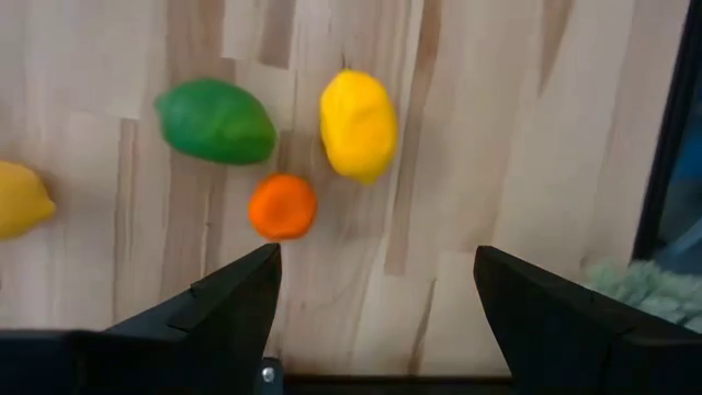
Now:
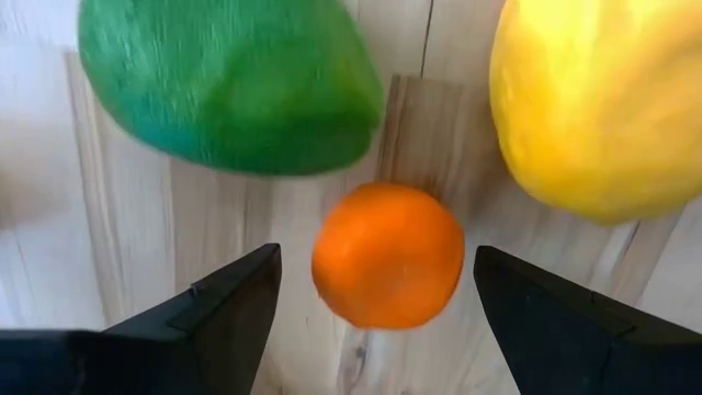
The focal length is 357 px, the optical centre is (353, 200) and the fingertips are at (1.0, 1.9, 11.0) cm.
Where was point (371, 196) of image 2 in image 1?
[275, 175]
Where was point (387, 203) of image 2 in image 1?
[281, 180]
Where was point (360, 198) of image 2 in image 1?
[270, 176]
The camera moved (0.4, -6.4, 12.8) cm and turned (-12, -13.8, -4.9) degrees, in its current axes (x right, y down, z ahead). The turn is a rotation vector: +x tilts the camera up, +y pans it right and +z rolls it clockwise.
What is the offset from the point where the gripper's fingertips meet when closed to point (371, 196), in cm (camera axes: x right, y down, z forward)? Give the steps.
Same point in image 1: (275, 175)
Lens distortion: small
Corrected for the turn = (275, 175) rotated by (12, 13.8, 4.9) degrees = (367, 96)
Parallax in y = 96 - 196 = -100 px
Pixels from centre = 96 - 200 = -104 px
Depth = (focal length * move down - pixels from centre * move ahead) / parallax = (357 * (-6.4) - (-104) * 12.8) / (-100) = (-2284.8 - (-1331.2)) / (-100) = -953.6 / (-100) = 9.5 cm
Right of the camera = (x - centre x) * depth / focal length = (371 - 353) * 9.5 / 357 = 0.5 cm
Down from the camera = (y - centre y) * depth / focal length = (196 - 200) * 9.5 / 357 = -0.1 cm
From the fingertips = (right, down, depth) - fingertips = (0.5, -0.1, 9.5) - (1.0, 1.9, 11.0) = (-0.5, -2.0, -1.5) cm
Between the fingers? no
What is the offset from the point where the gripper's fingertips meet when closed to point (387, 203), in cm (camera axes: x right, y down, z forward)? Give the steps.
Same point in image 1: (281, 180)
Lens distortion: small
Corrected for the turn = (281, 180) rotated by (12, 13.8, 4.9) degrees = (372, 101)
Parallax in y = 101 - 203 = -102 px
Pixels from centre = 101 - 200 = -99 px
Depth = (focal length * move down - pixels from centre * move ahead) / parallax = (357 * (-6.4) - (-99) * 12.8) / (-102) = (-2284.8 - (-1267.2)) / (-102) = -1017.6 / (-102) = 10.0 cm
Right of the camera = (x - centre x) * depth / focal length = (387 - 353) * 10.0 / 357 = 1.0 cm
Down from the camera = (y - centre y) * depth / focal length = (203 - 200) * 10.0 / 357 = 0.1 cm
From the fingertips = (right, down, depth) - fingertips = (1.0, 0.1, 10.0) - (1.0, 1.9, 11.0) = (0.0, -1.8, -1.0) cm
Between the fingers? no
